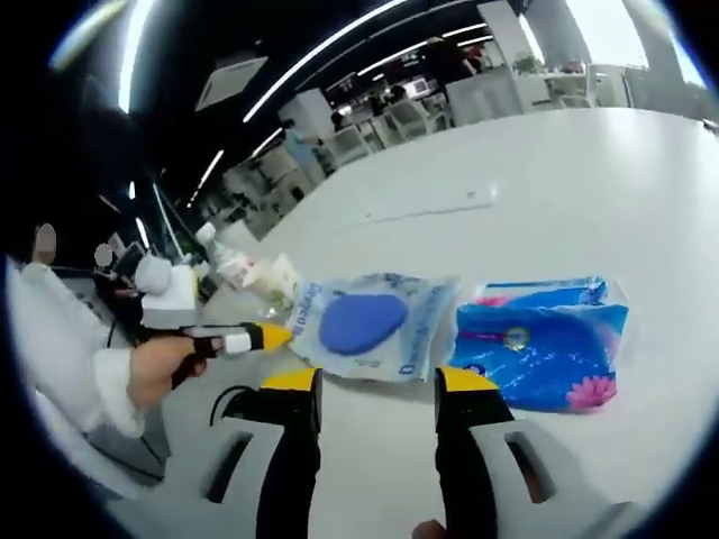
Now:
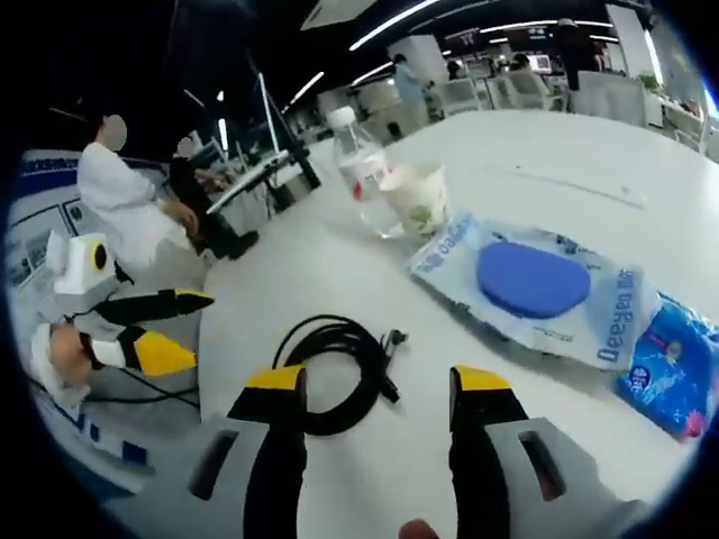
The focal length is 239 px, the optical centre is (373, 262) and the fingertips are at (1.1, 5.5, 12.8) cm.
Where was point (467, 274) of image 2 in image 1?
[316, 333]
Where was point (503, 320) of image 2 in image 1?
[334, 362]
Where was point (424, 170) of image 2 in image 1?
[272, 258]
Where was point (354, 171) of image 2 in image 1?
[224, 275]
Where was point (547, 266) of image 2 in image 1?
[369, 308]
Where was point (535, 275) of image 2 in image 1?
[358, 319]
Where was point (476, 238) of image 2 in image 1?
[322, 301]
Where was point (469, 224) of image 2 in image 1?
[313, 292]
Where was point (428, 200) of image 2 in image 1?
[276, 284]
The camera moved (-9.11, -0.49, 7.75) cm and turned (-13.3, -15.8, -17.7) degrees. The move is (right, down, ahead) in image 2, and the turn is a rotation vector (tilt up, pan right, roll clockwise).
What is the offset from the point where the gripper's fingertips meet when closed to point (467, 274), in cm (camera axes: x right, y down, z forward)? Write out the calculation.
In image 1: (316, 333)
Lens distortion: too large to triangulate
Depth by eye ≈ 20.8 cm
Right of the camera ≈ 8.7 cm
Down from the camera ≈ 1.1 cm
From the fingertips = (right, down, depth) − fingertips = (8.7, 1.1, 20.8) − (1.1, 5.5, 12.8) = (7.6, -4.4, 8.0) cm
Between the fingers? no
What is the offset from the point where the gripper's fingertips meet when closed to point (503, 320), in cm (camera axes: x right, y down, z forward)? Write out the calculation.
In image 1: (334, 362)
Lens distortion: too large to triangulate
Depth by eye ≈ 15.1 cm
Right of the camera ≈ 9.5 cm
Down from the camera ≈ 4.2 cm
From the fingertips = (right, down, depth) − fingertips = (9.5, 4.2, 15.1) − (1.1, 5.5, 12.8) = (8.4, -1.3, 2.3) cm
Between the fingers? no
